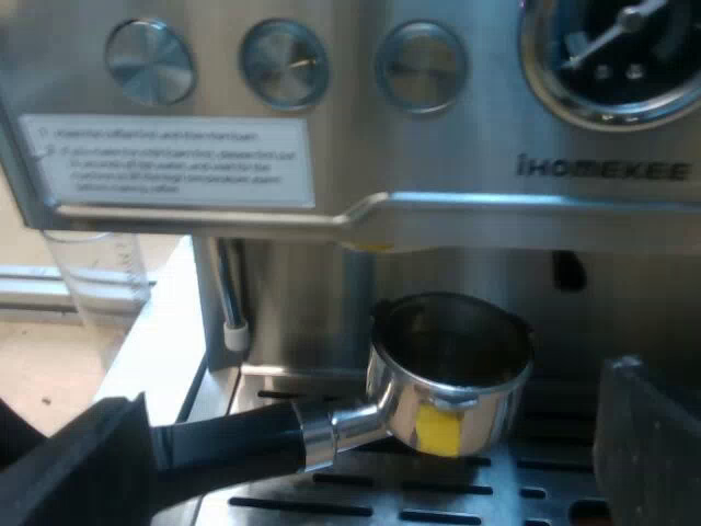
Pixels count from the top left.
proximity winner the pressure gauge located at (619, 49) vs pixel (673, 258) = pressure gauge located at (619, 49)
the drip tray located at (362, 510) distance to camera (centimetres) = 30.6
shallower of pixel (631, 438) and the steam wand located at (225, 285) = pixel (631, 438)
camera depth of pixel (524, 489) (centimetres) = 31.3
